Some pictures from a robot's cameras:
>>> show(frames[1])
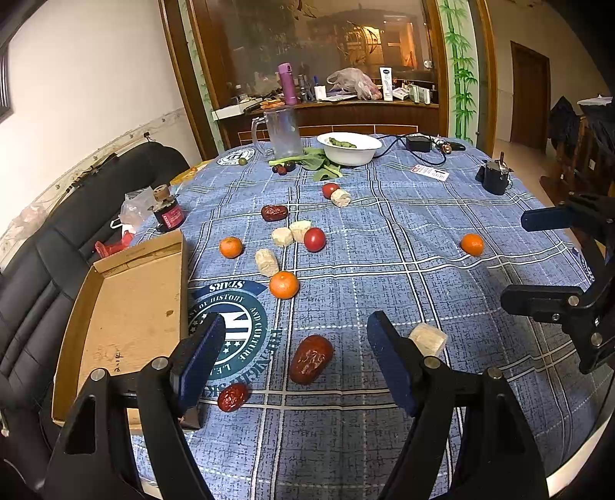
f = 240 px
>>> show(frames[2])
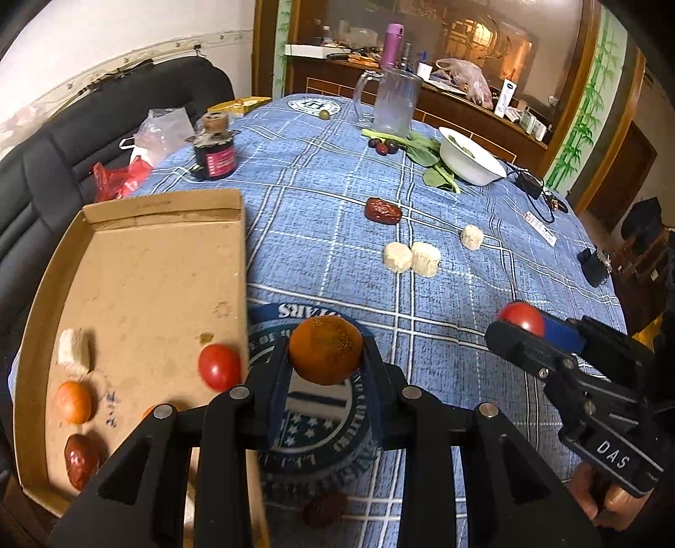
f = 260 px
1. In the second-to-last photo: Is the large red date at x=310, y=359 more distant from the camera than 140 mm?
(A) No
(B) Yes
B
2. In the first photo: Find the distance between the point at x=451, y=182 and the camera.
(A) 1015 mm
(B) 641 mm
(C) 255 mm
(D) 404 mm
D
